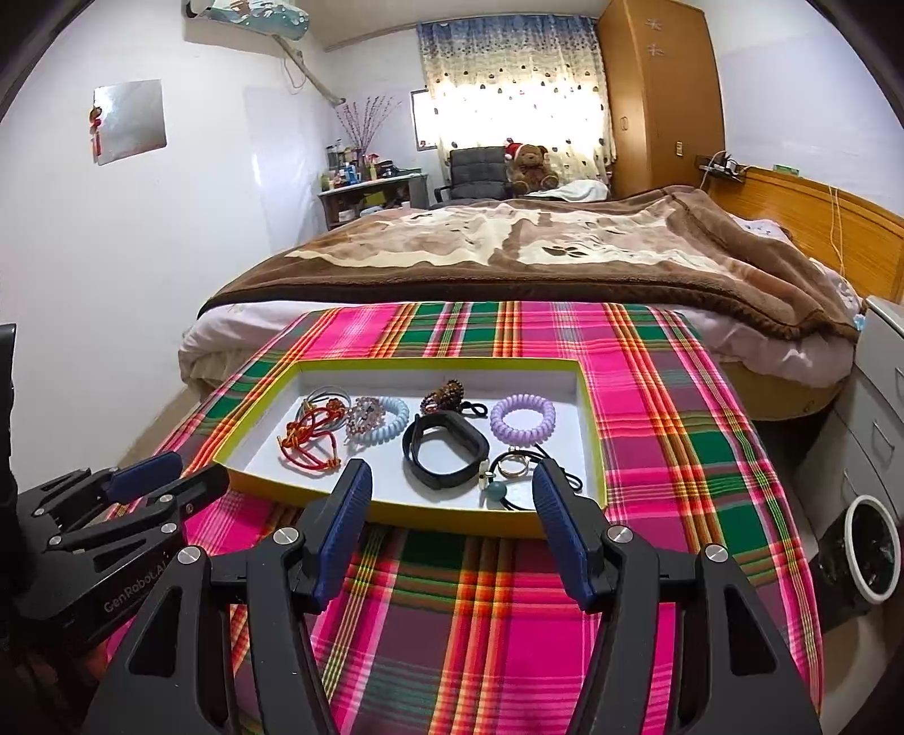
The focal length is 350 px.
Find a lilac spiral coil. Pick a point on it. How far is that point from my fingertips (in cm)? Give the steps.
Where the fingertips would meet: at (452, 475), depth ≈ 12.9 cm
Lilac spiral coil: at (516, 437), depth ≈ 25.2 cm
Ahead = object depth - fingertip depth = 25.2 - 12.9 = 12.3 cm
Right of the fingertips ≈ 4.8 cm
Down from the fingertips ≈ 0.6 cm
Total distance = √(ahead² + right² + down²) = √(12.3² + 4.8² + 0.6²) = 13.2 cm
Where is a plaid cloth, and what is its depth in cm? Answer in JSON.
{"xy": [450, 634], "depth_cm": 14.7}
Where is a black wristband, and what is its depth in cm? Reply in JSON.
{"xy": [453, 422], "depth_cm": 25.6}
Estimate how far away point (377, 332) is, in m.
0.440
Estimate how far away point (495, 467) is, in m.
0.237
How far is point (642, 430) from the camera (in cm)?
24.6
